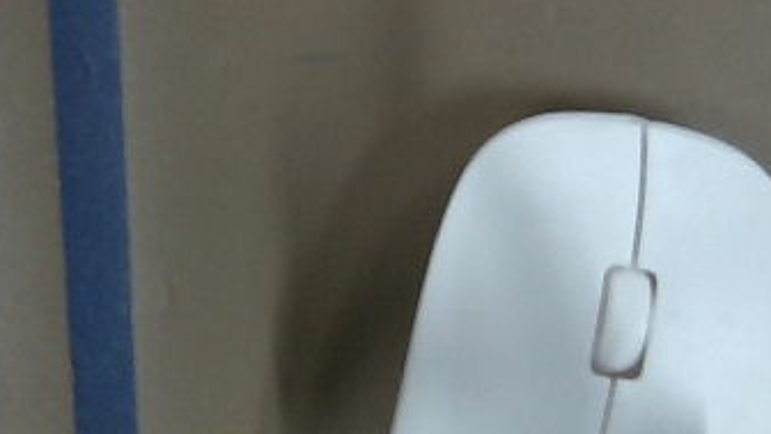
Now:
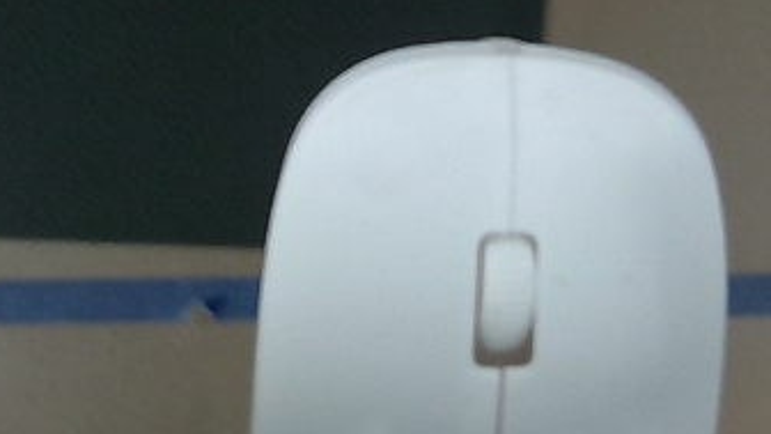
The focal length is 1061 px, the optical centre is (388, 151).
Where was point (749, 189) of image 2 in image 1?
out of view
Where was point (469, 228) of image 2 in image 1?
moved
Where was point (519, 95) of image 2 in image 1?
moved
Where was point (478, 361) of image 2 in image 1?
moved
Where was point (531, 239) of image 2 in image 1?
moved
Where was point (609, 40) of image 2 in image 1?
out of view
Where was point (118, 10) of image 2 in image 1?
out of view
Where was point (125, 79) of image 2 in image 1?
out of view
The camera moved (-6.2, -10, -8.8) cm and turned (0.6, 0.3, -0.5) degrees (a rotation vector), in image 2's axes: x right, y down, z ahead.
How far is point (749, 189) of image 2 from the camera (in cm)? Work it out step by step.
Match in image 1: out of view, so can't triangulate
Depth by eye ≈ 22.7 cm
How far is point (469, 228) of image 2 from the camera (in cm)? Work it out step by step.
Match in image 1: it moved, so can't triangulate
Depth by eye ≈ 13.1 cm
